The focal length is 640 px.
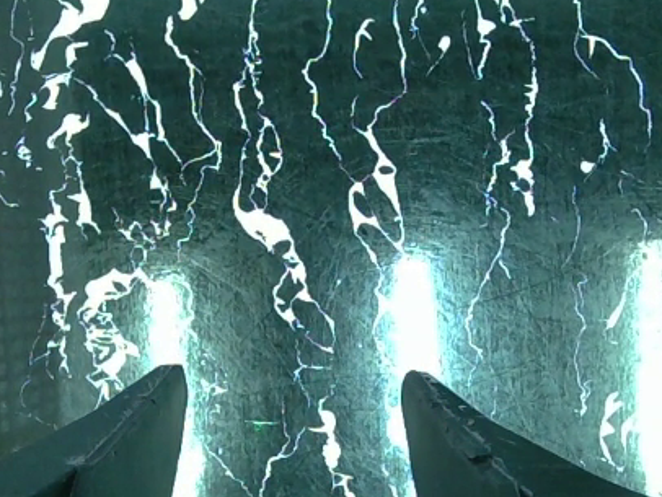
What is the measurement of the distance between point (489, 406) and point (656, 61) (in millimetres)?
184

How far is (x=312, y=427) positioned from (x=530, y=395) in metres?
0.108

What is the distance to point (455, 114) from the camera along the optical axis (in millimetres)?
312

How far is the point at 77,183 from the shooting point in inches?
11.79

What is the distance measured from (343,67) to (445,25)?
5.3cm

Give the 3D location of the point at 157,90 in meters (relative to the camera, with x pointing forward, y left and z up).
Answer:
(0.303, 0.082, 0.074)

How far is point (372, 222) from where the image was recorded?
12.13 inches

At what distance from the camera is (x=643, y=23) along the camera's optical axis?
319 mm

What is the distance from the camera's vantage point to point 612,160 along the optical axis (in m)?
0.316

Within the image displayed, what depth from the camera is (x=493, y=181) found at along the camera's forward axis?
1.024ft

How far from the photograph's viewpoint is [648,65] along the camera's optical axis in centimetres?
31.8

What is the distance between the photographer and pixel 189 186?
30.3 cm

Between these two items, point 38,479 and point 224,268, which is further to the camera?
point 224,268

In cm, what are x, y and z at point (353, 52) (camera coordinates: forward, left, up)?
(31.0, -1.0, 9.2)

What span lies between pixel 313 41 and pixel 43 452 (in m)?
0.255

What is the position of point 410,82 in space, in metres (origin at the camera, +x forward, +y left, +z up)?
(0.311, -0.037, 0.078)

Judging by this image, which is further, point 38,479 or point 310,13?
point 310,13

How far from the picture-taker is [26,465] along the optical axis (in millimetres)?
84

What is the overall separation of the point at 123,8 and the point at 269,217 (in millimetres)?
119

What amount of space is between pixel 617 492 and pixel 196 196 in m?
0.251
